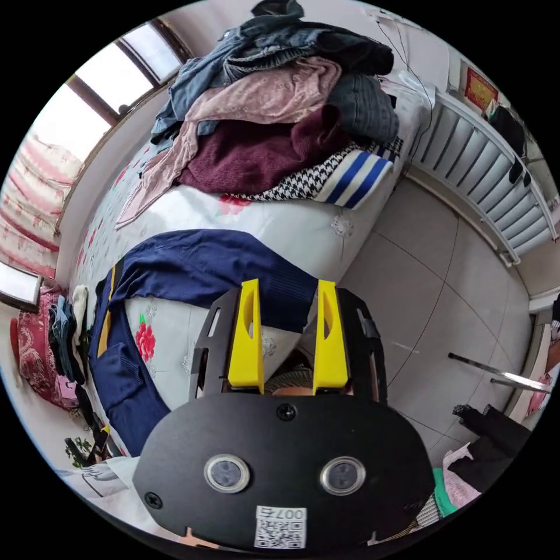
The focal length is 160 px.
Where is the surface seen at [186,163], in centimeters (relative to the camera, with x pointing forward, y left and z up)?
(31.1, 24.2, 31.9)

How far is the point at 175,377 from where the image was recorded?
8.74 inches

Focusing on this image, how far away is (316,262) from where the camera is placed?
0.706 feet

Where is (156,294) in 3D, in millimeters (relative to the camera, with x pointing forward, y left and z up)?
(265, 241, -15)

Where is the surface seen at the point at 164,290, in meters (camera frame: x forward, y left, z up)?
(0.262, 0.217, -0.008)

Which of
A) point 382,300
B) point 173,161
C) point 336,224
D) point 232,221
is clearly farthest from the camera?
point 382,300

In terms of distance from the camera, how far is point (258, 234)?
23.9 centimetres

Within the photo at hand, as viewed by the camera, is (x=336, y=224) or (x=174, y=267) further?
(x=174, y=267)

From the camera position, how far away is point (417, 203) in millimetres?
888

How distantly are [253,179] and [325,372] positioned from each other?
11.13 inches

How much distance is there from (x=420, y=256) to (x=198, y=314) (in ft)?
4.242

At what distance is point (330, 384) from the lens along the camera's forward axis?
58 mm

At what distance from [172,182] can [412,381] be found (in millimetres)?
1445

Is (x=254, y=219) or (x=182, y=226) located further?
(x=182, y=226)

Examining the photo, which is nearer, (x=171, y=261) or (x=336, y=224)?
(x=336, y=224)

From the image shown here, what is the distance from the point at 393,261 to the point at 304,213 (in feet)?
3.280

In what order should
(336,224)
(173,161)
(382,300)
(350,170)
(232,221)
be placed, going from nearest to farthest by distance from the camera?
(350,170), (336,224), (232,221), (173,161), (382,300)

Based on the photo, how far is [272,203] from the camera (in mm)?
243

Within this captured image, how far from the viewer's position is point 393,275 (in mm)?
905

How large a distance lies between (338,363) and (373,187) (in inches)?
8.26

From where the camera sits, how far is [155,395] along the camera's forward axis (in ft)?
0.731

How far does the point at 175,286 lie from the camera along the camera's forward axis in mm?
257

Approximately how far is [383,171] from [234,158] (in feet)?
0.834
